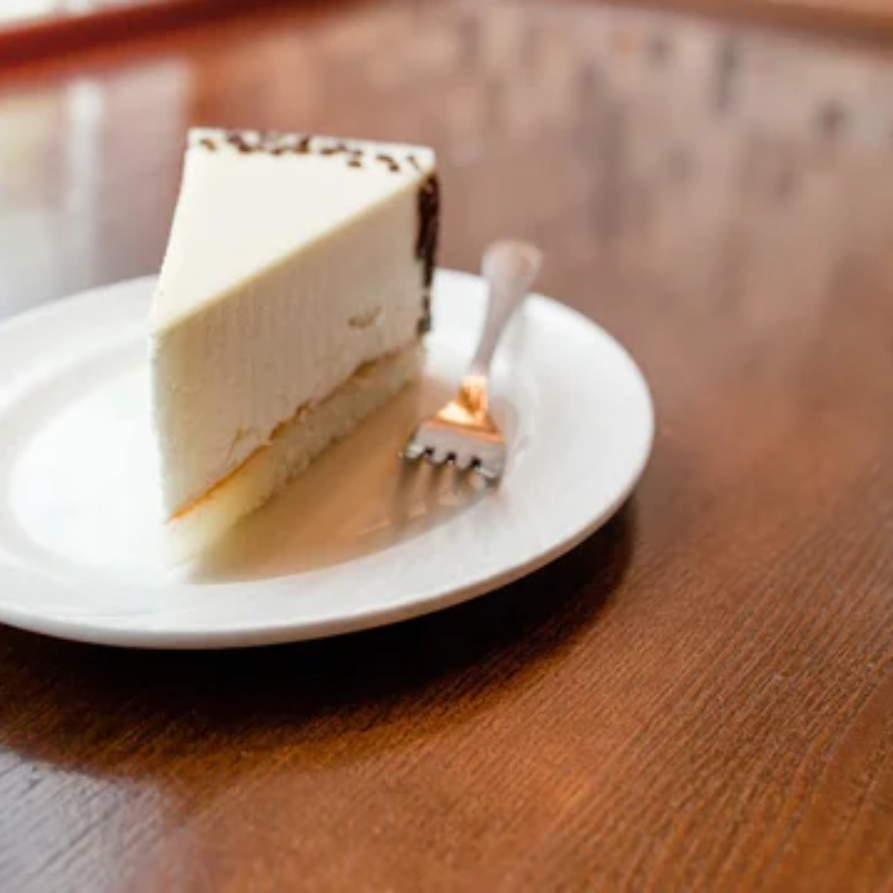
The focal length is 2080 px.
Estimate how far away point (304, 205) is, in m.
0.558
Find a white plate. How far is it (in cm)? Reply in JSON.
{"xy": [309, 563], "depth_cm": 50.5}
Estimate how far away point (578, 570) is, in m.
0.512
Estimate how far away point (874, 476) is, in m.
0.562
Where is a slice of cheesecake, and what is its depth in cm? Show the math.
Pixel: (284, 309)
Edges: (190, 543), (354, 140)
Size in the image = √((354 − 190)² + (543 − 140)²) = 435 px
Physical size ≈ 11.5 cm
Distance from the camera = focal length × physical size / size in the image = 2080 × 11.5 / 435 = 55.0 cm
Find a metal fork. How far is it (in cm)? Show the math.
Pixel: (471, 401)
Edges: (453, 463), (518, 242)
Size in the image = √((518 − 453)² + (463 − 242)²) = 230 px
Physical size ≈ 6.2 cm
Distance from the camera = focal length × physical size / size in the image = 2080 × 6.2 / 230 = 56.1 cm
